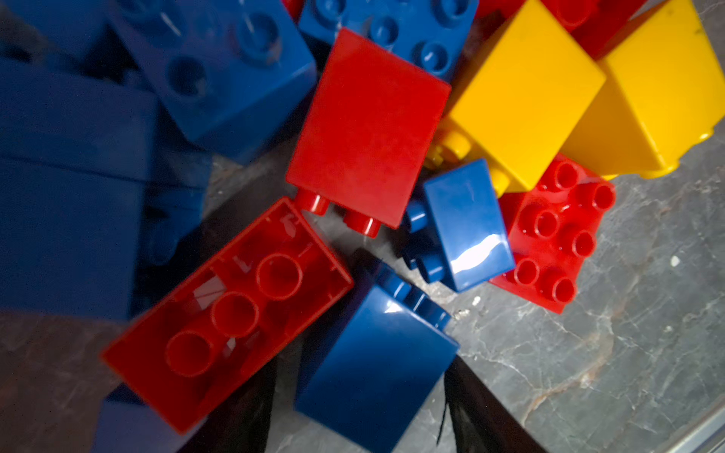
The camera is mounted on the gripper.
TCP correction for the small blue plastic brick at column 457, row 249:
right: 1.1 inches / up: 2.0 inches
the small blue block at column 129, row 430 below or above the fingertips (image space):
below
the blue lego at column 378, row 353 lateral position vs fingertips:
right: 0.2 inches
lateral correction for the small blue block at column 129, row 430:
left
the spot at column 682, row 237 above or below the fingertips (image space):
above
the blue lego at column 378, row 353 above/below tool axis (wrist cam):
up: 1.1 inches
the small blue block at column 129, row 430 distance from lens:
3.0 inches
